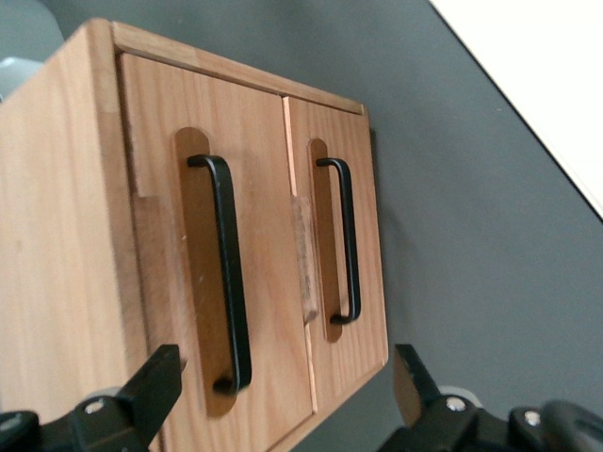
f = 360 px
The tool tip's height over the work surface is 311 mm.
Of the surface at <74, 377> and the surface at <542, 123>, the surface at <542, 123> is lower.
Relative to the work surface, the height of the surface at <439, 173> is 0 mm.
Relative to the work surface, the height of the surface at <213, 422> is 283 mm.
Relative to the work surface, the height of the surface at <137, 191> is 311 mm.
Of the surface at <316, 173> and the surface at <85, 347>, the surface at <85, 347> is higher.
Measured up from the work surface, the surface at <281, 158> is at 183 mm.
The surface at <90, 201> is 332 mm above the work surface.
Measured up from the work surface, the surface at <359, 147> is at 40 mm.
